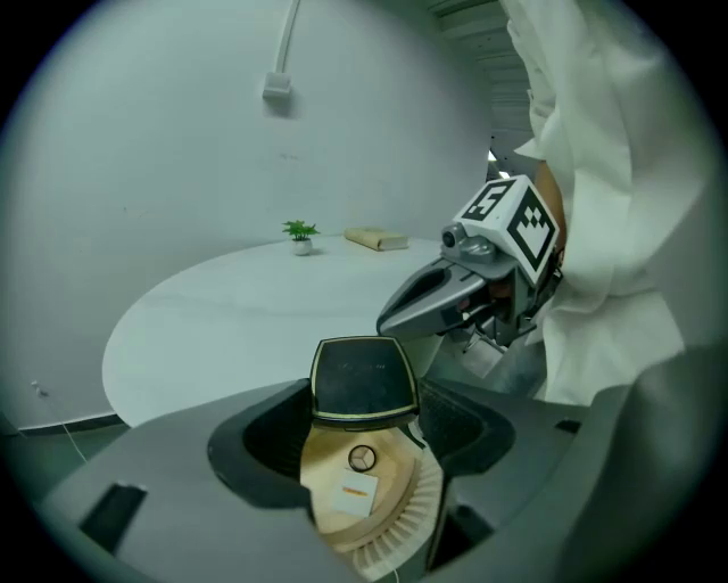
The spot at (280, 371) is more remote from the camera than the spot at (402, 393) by seven centimetres.
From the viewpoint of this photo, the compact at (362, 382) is nine centimetres away.
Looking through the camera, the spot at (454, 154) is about ninety-seven centimetres away.
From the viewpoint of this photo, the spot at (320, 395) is nine centimetres away.
